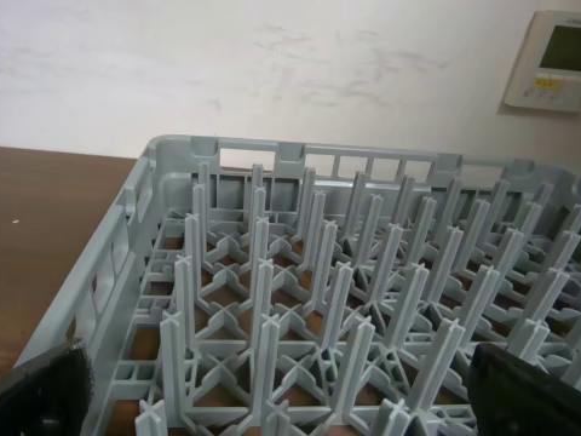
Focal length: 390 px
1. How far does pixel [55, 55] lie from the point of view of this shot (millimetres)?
535 millimetres.
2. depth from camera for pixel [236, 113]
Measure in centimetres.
58.4 centimetres.
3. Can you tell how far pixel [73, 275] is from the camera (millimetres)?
213 millimetres.
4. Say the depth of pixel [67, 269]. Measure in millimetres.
370 millimetres.
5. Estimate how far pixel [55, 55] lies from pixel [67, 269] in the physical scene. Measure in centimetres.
34.3 centimetres.
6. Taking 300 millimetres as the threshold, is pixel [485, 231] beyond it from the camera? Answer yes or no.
Yes.
